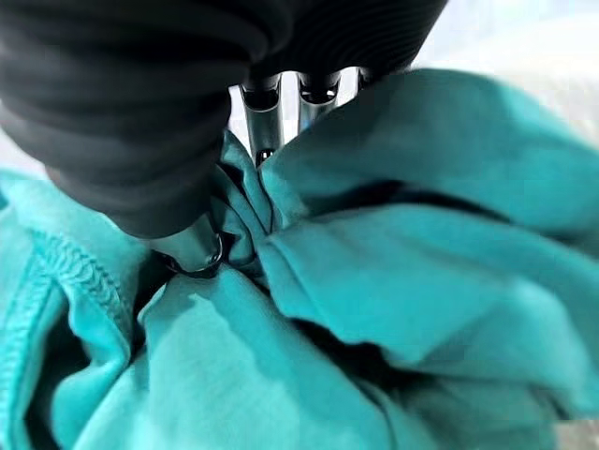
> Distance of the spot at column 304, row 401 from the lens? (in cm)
That's 7.6cm.
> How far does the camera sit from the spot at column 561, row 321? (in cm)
The spot at column 561, row 321 sits about 6.9cm away.
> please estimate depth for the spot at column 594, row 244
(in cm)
It's 7.3cm away.
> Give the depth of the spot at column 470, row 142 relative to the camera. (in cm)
About 8.2cm from the camera.
